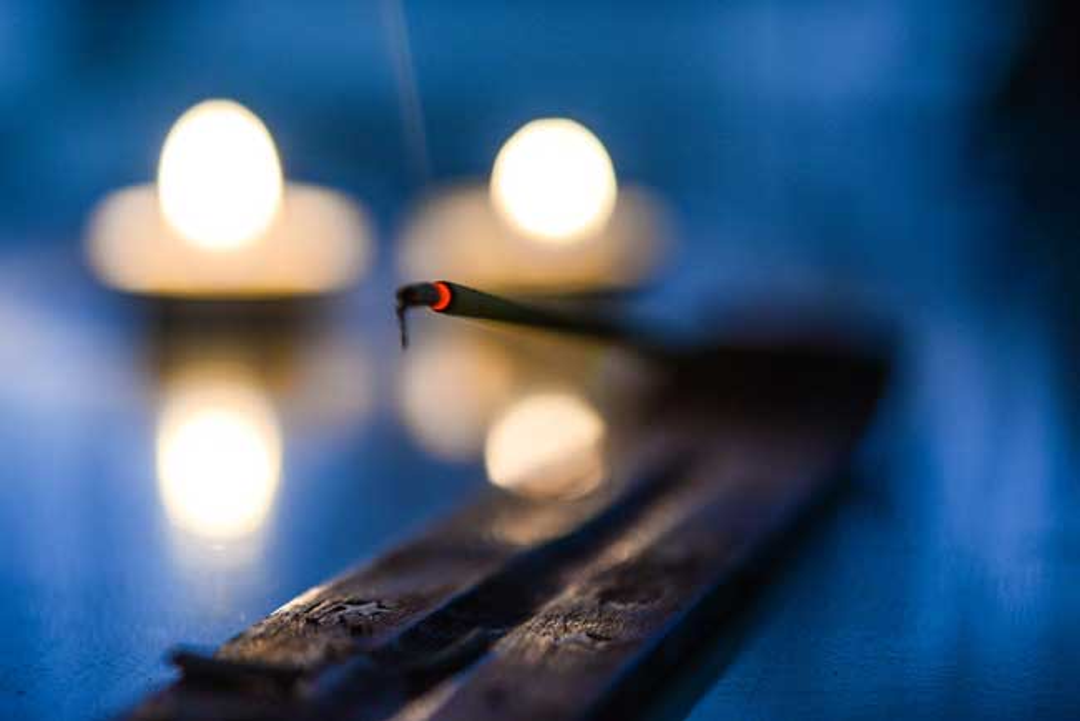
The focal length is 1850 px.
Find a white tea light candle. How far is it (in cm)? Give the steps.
Position in the image: (225, 220)
Endpoints: (95, 210), (368, 230)
Size in pixels = sqrt((368 - 95)^2 + (230 - 210)^2) = 274 px
Physical size ≈ 4.0 cm
Depth = focal length * physical size / size in pixels = 1850 * 4.0 / 274 = 27.0 cm
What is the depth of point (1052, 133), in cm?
34.5
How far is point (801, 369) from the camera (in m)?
0.199
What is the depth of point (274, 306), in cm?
28.6
